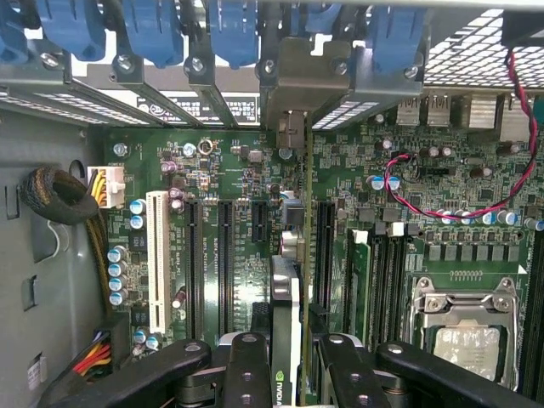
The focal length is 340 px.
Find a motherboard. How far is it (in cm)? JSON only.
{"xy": [435, 284], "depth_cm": 21.7}
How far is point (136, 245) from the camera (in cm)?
20.6
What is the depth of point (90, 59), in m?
0.090
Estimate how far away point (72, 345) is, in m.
0.183
